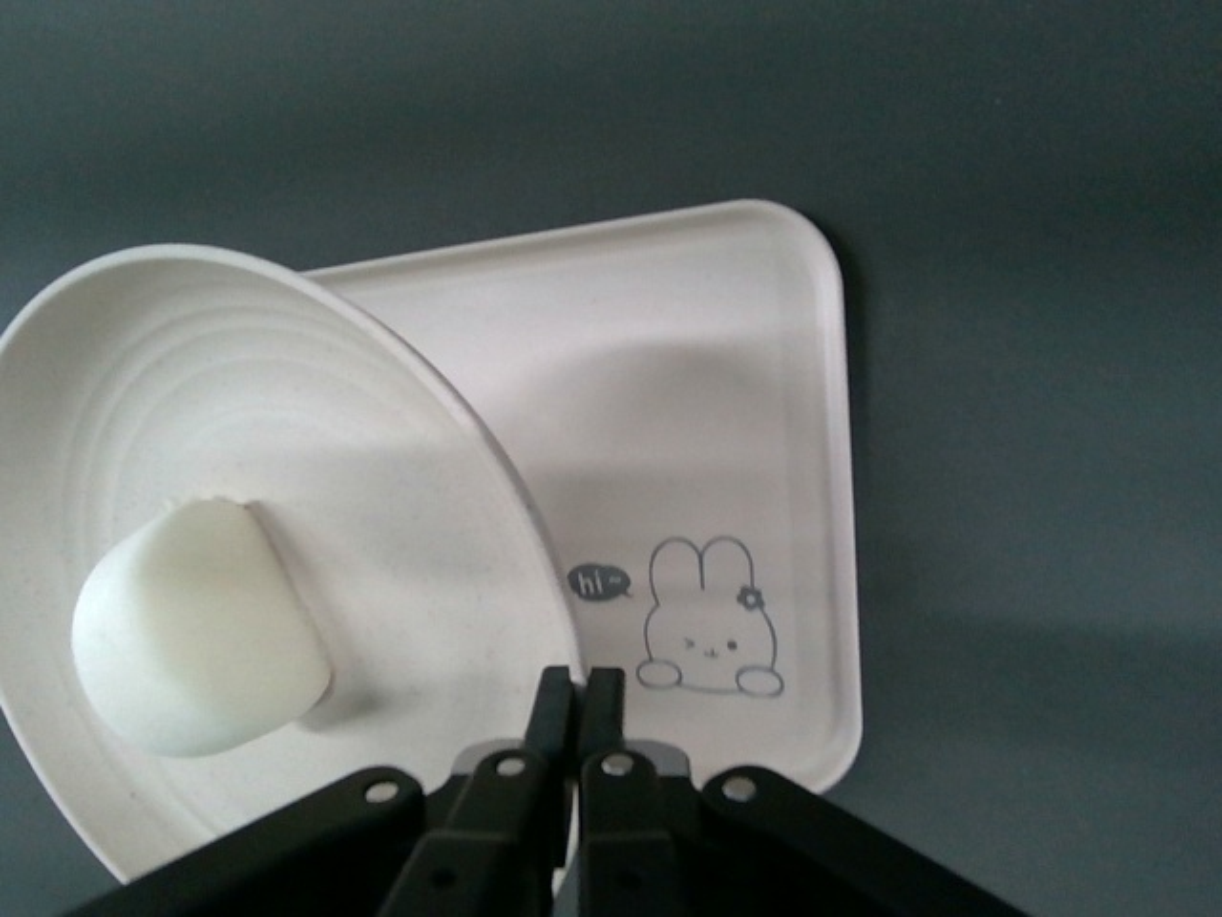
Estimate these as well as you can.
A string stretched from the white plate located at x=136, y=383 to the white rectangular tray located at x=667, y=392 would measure 17.1 centimeters.
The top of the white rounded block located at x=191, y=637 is 16.0 centimeters above the tabletop.
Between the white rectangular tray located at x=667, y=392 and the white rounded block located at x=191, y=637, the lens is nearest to the white rounded block.
